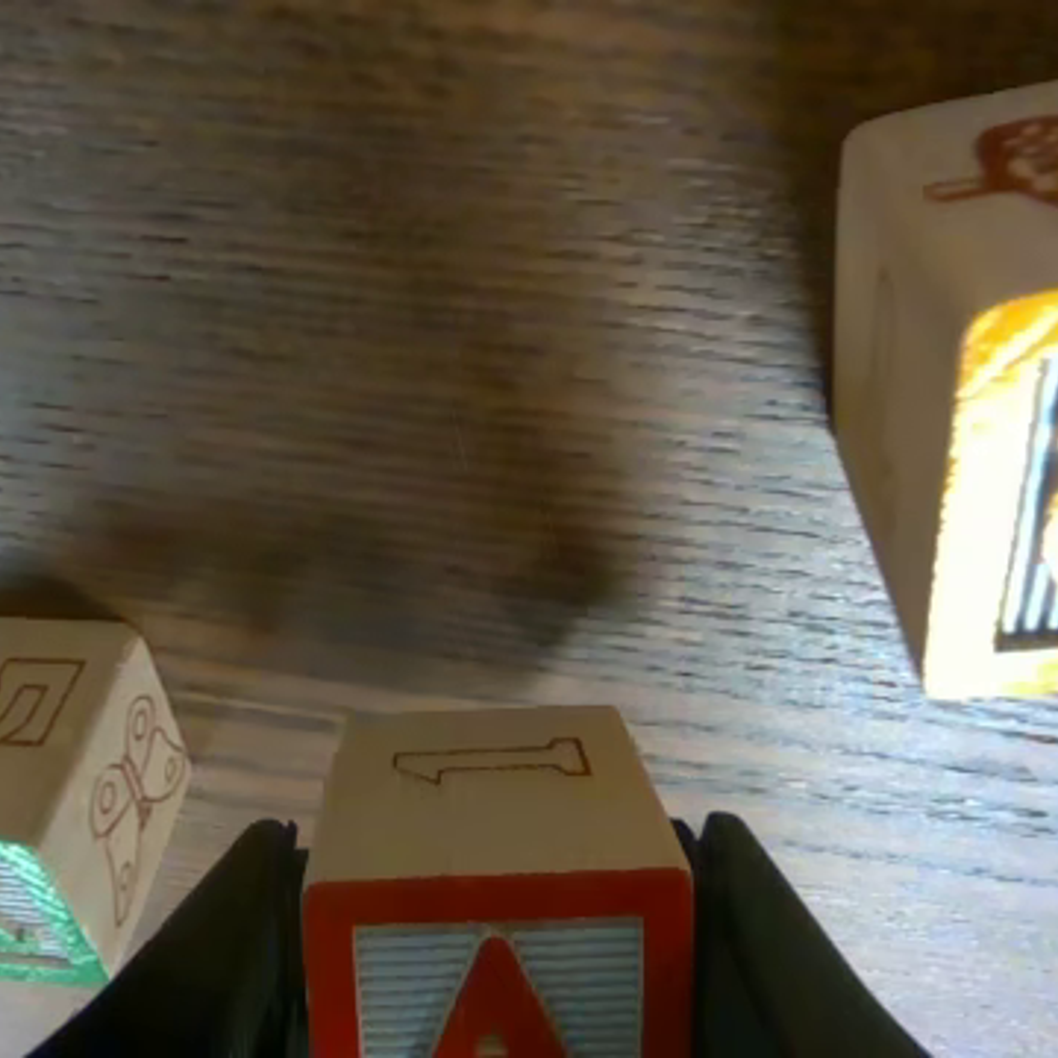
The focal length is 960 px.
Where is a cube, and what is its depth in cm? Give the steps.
Location: (498, 853)
Opposite edges: (307, 881), (692, 881)
Size in pixels = 692 - 307 = 385 px
Actual size ~ 2.9 cm
Distance from the camera = focal length * actual size / size in pixels = 960 * 2.9 / 385 = 7.2 cm
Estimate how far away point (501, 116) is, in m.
0.073
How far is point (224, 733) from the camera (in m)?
0.126
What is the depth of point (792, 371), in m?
0.084
